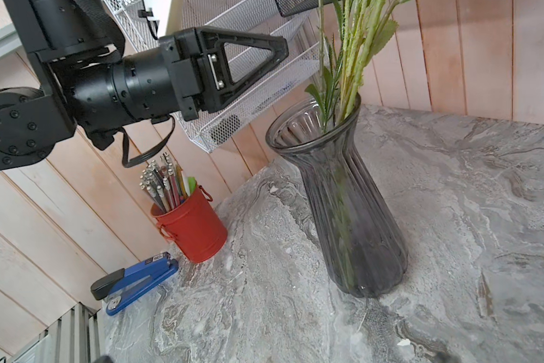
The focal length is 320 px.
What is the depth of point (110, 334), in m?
0.558
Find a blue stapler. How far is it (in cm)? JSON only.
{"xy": [127, 284], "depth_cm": 58.1}
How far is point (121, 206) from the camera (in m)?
0.679
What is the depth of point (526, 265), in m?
0.335
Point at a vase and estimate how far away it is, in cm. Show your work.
Pixel: (361, 238)
Opposite edges: (305, 100), (370, 297)
Size in the image = sqrt((370 - 305)**2 + (297 - 100)**2) = 207 px
True size ~ 22.4 cm
Distance = focal length * true size / size in the image = 320 * 22.4 / 207 = 34.6 cm
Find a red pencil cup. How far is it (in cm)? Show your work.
Pixel: (190, 224)
Opposite edges: (181, 204), (206, 259)
Size in the image = sqrt((206 - 181)**2 + (259 - 204)**2) = 60 px
True size ~ 11.2 cm
Distance = focal length * true size / size in the image = 320 * 11.2 / 60 = 59.7 cm
